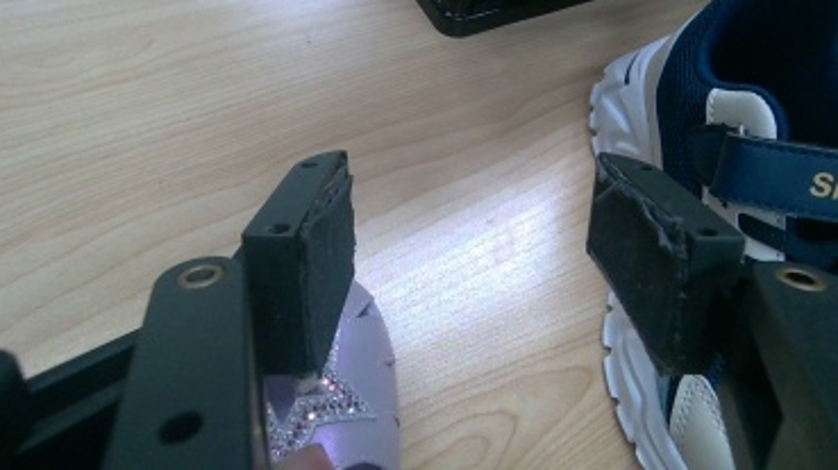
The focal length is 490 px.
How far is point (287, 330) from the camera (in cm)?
7.8
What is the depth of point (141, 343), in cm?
6.0
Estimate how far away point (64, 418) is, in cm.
6.2
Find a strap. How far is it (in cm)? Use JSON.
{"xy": [795, 180], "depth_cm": 14.1}
